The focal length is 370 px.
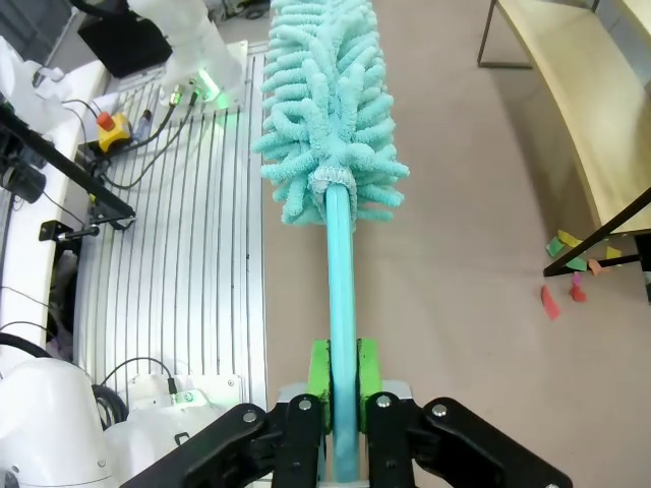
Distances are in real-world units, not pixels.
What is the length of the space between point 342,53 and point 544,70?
1.216 feet

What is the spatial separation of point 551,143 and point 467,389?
0.418 meters

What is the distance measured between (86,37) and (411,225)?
2241 millimetres

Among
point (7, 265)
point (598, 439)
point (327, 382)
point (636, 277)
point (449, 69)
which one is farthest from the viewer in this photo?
point (7, 265)

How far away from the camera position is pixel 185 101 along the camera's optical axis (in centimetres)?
76.6

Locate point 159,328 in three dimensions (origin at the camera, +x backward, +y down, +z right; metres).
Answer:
(-0.661, 0.150, -0.321)

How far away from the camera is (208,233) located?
70.6 cm

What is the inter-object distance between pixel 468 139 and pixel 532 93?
0.609 ft

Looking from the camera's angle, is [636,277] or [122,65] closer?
[636,277]

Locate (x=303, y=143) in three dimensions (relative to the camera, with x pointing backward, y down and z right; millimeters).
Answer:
(-152, -46, -8)

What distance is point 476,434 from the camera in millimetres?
87

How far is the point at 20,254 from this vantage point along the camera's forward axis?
646 mm

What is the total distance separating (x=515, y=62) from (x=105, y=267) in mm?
949

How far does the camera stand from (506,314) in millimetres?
448

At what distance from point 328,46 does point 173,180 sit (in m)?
0.688

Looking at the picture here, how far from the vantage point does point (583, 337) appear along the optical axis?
417 millimetres

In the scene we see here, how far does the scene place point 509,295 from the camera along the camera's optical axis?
45.4 cm

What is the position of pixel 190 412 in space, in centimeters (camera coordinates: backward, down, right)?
(-52.4, 25.6, -21.1)

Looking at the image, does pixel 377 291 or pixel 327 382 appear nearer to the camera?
pixel 327 382

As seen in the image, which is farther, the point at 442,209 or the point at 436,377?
the point at 442,209

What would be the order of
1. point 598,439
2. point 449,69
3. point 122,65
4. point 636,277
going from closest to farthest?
point 598,439
point 636,277
point 449,69
point 122,65

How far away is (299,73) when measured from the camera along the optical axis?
0.158m

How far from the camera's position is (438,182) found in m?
0.517
